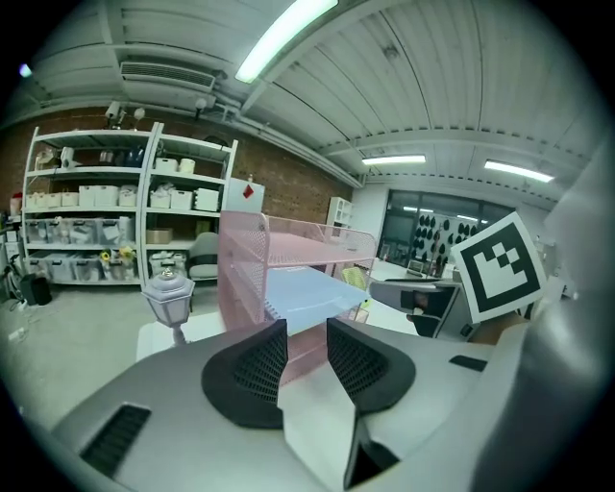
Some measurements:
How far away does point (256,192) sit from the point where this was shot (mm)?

1993mm

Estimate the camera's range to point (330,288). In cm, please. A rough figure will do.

29cm

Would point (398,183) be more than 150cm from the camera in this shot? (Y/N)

Y

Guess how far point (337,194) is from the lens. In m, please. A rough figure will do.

4.19m

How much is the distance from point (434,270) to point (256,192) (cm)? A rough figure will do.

442cm

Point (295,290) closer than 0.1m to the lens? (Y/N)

N

